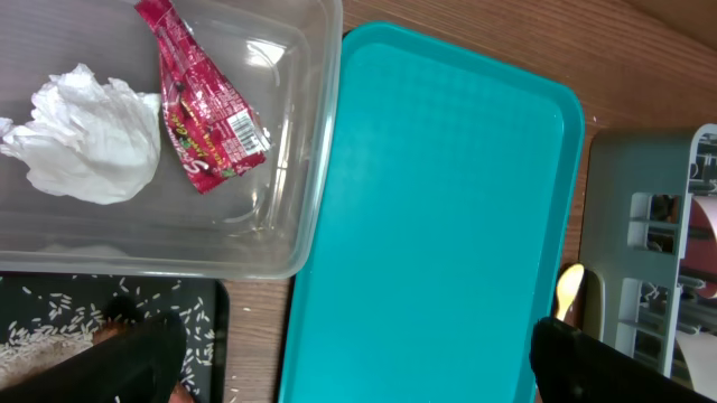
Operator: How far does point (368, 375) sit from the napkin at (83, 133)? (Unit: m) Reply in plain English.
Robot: The distance from the napkin at (83, 133) to point (368, 375) is 0.314 m.
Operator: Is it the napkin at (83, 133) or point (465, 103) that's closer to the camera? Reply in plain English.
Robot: Between the napkin at (83, 133) and point (465, 103), the lens is nearest to the napkin at (83, 133).
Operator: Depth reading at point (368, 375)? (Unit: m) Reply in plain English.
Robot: Relative to the camera, point (368, 375) sits at a depth of 0.361 m.
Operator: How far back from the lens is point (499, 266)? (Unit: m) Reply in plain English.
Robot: The z-distance from the camera to point (499, 266) is 0.409 m.
